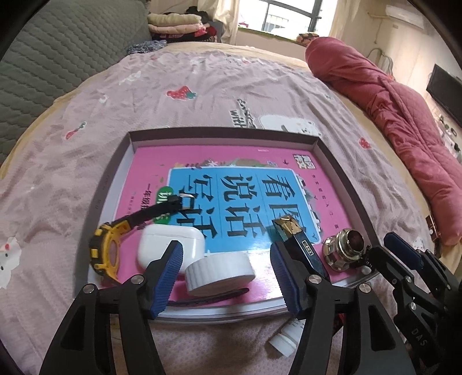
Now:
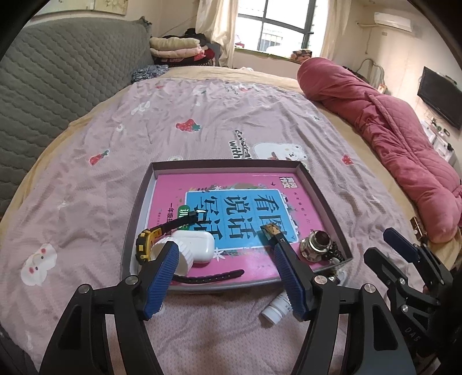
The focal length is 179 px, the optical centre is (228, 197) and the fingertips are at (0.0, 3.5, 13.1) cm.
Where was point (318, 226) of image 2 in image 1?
[343, 222]
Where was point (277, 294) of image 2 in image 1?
[291, 319]
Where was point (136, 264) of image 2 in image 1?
[94, 274]
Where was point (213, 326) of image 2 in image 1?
[202, 358]
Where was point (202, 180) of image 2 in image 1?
[192, 154]
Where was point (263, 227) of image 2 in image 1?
[276, 221]
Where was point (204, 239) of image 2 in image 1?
[188, 239]
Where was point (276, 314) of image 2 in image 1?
[287, 345]
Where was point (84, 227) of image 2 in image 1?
[46, 216]
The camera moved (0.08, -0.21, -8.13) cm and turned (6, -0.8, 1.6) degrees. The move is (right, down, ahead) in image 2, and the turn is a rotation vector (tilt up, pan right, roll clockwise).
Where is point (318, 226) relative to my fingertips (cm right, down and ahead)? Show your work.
In image 1: (343, 222)
Lens distortion: too large to triangulate
Depth by eye ≈ 26.9 cm
Right of the camera ≈ 15.1 cm
Down from the camera ≈ 4.8 cm
Offset = (right, down, depth) - fingertips = (15.1, 4.8, 26.9) - (0.0, 3.5, 13.1) = (15.1, 1.3, 13.8) cm
Between the fingers? no
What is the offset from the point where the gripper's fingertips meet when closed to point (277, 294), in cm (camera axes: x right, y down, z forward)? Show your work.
In image 1: (291, 319)
Lens distortion: too large to triangulate
Depth by eye ≈ 20.3 cm
Right of the camera ≈ 6.4 cm
Down from the camera ≈ 12.7 cm
Offset = (right, down, depth) - fingertips = (6.4, 12.7, 20.3) - (0.0, 3.5, 13.1) = (6.4, 9.2, 7.2) cm
Between the fingers? no
